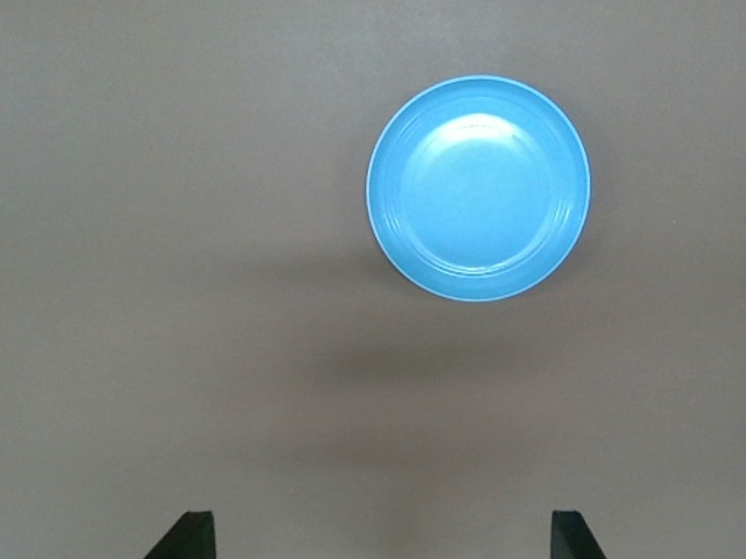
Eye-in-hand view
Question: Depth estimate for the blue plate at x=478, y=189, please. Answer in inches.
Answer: Maybe 20.5 inches.

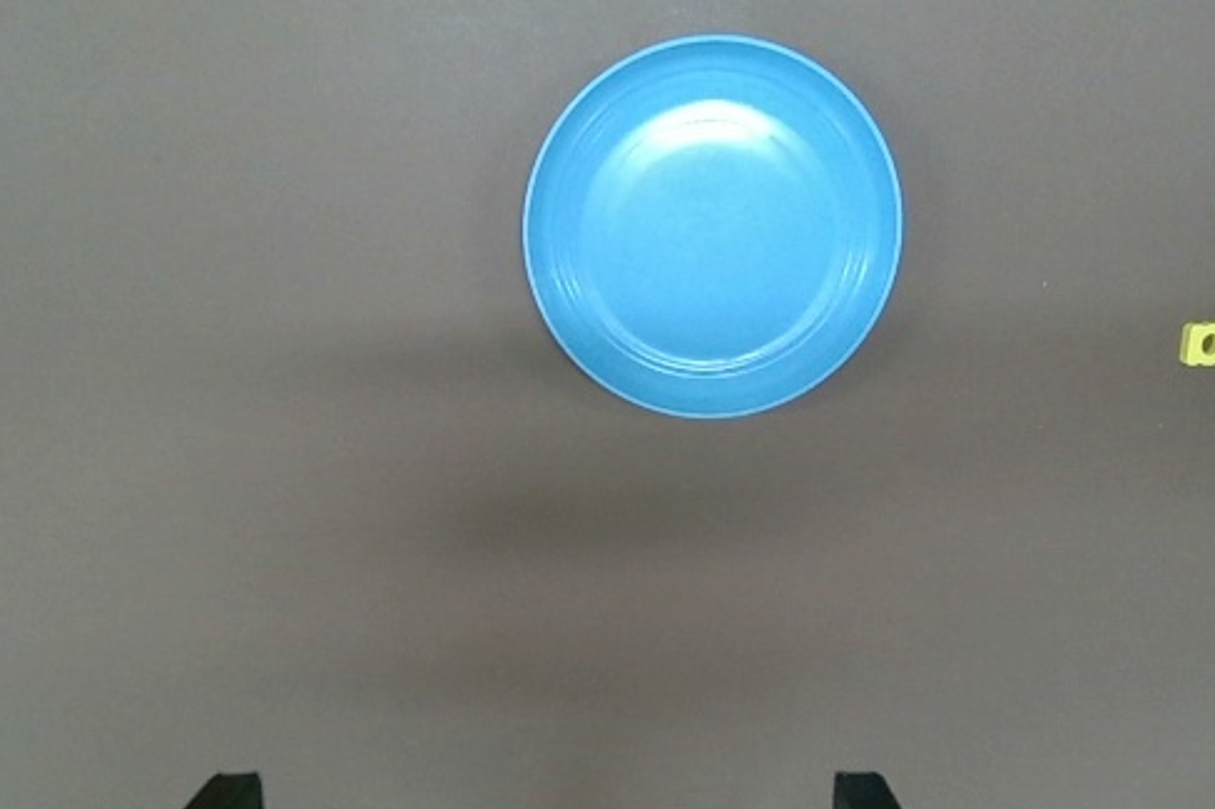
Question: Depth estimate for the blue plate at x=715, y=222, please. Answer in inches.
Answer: Maybe 20.4 inches.

